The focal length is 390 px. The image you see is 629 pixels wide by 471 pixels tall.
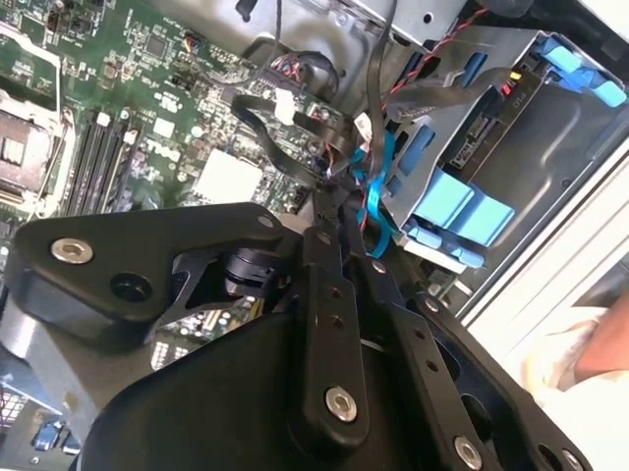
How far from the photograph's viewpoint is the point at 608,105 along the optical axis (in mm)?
183

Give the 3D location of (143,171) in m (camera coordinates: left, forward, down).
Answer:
(0.138, 0.315, -0.052)

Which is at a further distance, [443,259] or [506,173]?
[506,173]

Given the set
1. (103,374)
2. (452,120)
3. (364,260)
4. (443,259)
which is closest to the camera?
(103,374)

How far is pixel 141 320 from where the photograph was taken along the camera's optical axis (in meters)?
0.07

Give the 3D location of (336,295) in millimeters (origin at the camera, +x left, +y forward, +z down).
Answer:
(-5, 93, 15)

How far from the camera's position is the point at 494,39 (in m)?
0.20

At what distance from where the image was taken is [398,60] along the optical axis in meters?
0.30

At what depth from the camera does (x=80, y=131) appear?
0.29 m

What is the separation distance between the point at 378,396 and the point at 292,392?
0.02 metres

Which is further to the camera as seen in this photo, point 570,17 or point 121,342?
point 570,17

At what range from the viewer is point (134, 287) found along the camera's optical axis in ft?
0.24

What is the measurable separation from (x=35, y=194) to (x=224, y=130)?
0.16m

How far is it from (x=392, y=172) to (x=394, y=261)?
0.07 meters

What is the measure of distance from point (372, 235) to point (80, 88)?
0.24 metres

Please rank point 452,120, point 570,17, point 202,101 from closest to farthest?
point 570,17 < point 452,120 < point 202,101

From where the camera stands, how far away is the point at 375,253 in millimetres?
290

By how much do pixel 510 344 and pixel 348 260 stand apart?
18.71 inches

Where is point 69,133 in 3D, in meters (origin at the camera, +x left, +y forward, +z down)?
(0.186, 0.293, -0.077)

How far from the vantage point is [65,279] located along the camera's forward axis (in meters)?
0.06

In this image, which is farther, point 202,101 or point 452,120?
point 202,101

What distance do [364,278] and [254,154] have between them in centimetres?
22.5

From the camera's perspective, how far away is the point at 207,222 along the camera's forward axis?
9.8 centimetres
